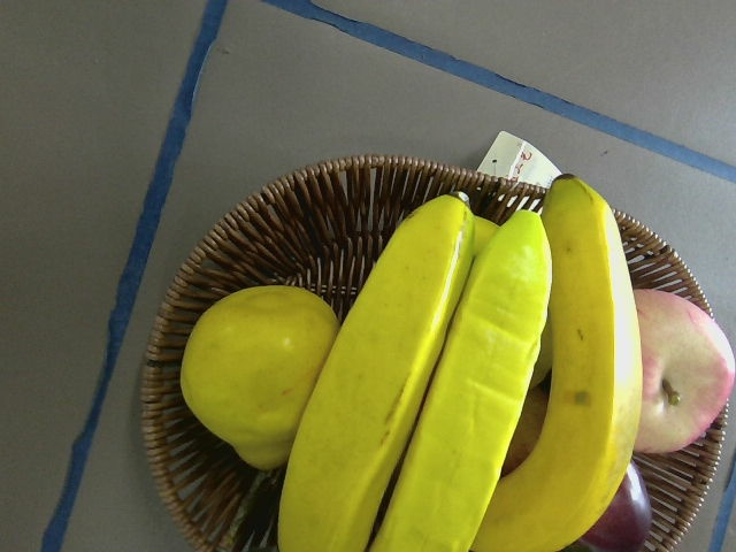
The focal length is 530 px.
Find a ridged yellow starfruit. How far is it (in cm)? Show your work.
Position in the image: (472, 381)
Edge pixels: (434, 376), (522, 407)
Apparent size = √((522 - 434)² + (407 - 376)²) = 93 px
Physical size ≈ 3.6 cm
Distance = focal length · physical size / apparent size = 530 · 3.6 / 93 = 20.5 cm
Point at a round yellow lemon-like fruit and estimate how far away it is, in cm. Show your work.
Position in the image: (247, 369)
Edge pixels: (222, 438), (282, 286)
Apparent size = √((282 - 222)² + (438 - 286)²) = 163 px
Physical size ≈ 6.9 cm
Distance = focal length · physical size / apparent size = 530 · 6.9 / 163 = 22.4 cm
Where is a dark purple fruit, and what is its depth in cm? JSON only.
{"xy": [627, 524], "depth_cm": 26.7}
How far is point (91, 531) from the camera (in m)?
0.273
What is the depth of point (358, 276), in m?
0.292
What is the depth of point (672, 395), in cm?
24.9
